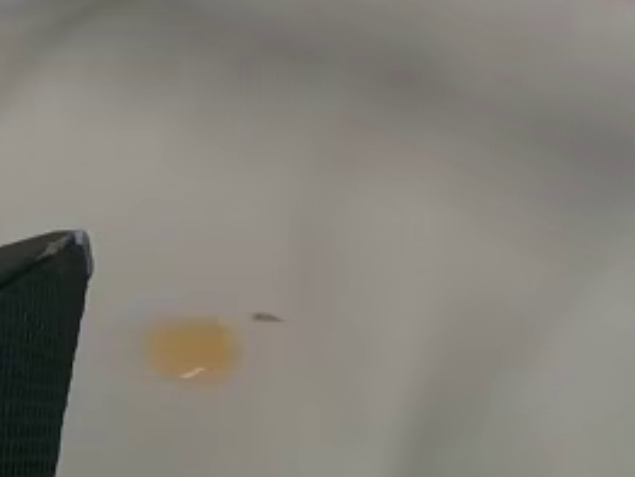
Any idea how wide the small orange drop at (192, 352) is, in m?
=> Somewhere near 0.018 m.
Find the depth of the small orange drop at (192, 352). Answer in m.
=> Depth: 0.193 m.
